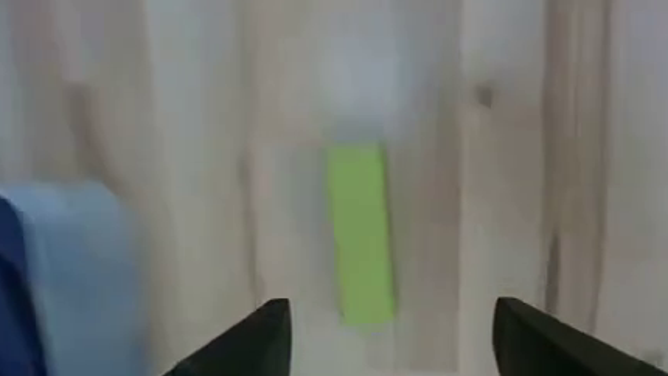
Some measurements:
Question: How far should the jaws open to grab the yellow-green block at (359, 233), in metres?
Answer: Around 0.02 metres across.

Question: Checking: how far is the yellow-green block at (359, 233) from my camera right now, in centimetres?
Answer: Estimated at 22 centimetres.

